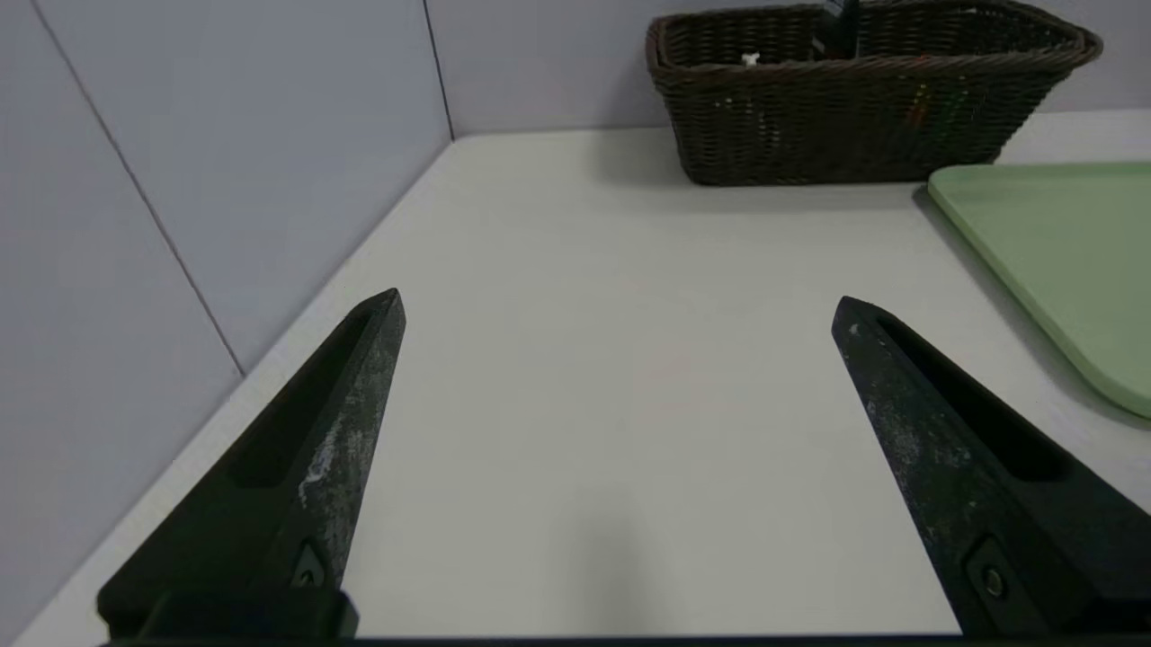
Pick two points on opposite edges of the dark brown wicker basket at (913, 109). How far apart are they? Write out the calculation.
Physical size: about 25.4 cm
Edges: (664, 96), (1054, 86)
Size in the image = sqrt((1054 - 664)^2 + (96 - 86)^2) = 390 px
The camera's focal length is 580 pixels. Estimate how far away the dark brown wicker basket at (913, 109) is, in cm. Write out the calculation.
Depth = focal length * physical size / size in the image = 580 * 25.4 / 390 = 37.8 cm
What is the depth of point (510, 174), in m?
0.545
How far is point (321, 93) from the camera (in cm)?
40.2
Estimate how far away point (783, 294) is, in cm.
34.4
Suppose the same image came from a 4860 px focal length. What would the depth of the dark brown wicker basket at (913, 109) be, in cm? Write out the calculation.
Depth = focal length * physical size / size in the image = 4860 * 25.4 / 390 = 316.5 cm
